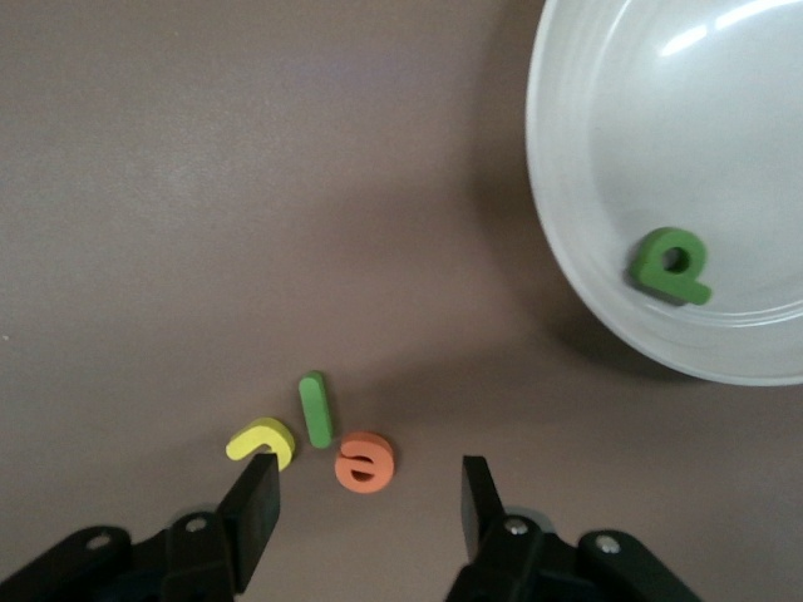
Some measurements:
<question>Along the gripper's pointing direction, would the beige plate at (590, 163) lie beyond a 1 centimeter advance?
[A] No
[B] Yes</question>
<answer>[B] Yes</answer>
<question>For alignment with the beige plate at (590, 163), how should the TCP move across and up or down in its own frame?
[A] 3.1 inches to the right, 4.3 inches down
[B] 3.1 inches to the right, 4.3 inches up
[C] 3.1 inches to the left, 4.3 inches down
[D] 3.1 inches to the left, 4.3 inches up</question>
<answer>[B] 3.1 inches to the right, 4.3 inches up</answer>
